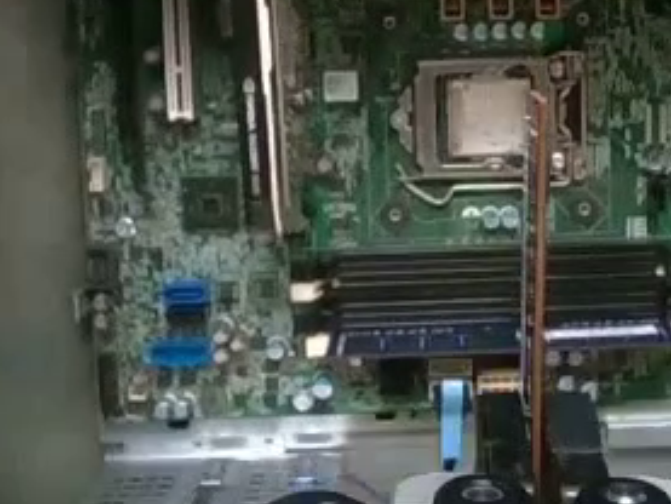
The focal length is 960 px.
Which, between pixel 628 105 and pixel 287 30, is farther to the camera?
pixel 628 105

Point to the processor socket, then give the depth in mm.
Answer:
(478,117), 365 mm

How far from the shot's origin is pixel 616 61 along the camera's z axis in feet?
1.184

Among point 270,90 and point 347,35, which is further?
point 347,35

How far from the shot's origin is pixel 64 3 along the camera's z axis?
1.198 ft

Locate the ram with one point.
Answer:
(531,233)

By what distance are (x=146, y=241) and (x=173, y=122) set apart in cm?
4.9

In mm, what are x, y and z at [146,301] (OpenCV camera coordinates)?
(-73, 19, 395)

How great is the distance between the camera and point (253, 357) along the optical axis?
15.62 inches

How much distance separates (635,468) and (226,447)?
17.3 centimetres

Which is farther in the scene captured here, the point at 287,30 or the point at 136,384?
the point at 136,384

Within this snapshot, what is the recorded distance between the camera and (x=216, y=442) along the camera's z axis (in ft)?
1.365

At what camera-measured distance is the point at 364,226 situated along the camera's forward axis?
382 mm

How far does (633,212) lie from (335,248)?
0.392 feet

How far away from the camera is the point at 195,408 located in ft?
1.322

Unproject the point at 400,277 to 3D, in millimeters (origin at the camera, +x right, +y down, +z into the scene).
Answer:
(26, 10, 380)

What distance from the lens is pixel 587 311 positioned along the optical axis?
37.2 centimetres

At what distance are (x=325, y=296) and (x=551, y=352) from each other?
9.1cm

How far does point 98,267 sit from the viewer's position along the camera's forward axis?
388mm
